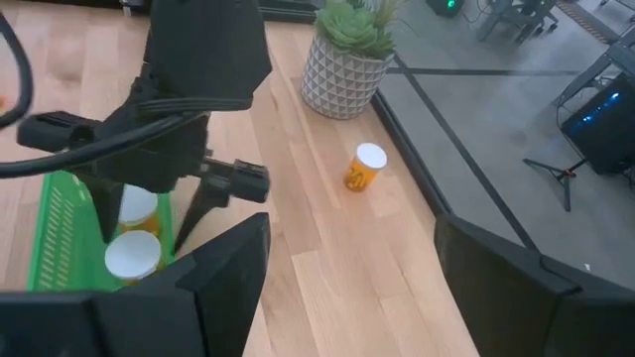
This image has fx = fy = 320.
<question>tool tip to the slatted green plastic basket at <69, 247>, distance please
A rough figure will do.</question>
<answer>~36 centimeters</answer>
